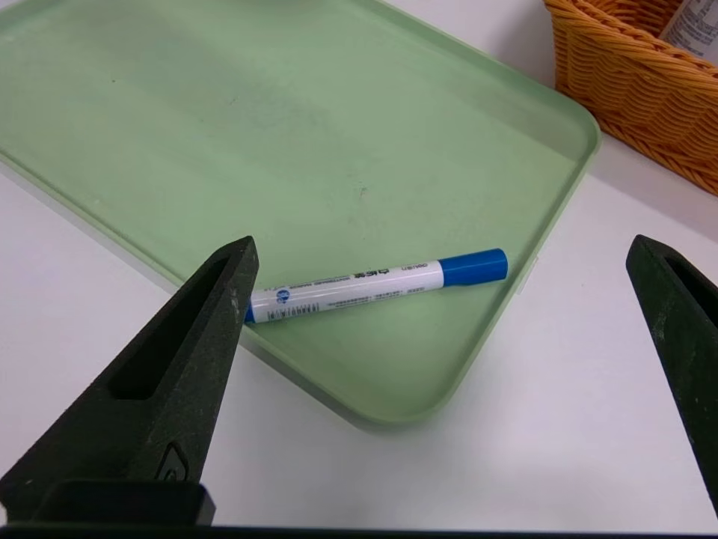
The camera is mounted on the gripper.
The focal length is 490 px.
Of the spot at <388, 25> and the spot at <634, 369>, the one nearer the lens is the spot at <634, 369>.
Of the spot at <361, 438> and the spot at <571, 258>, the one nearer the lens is the spot at <361, 438>.
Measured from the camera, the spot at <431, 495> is 21.8 cm away.
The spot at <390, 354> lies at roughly 24.9 cm from the camera.
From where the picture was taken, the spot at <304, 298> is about 24.6 cm away.
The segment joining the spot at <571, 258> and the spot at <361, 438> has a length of 16.4 cm.
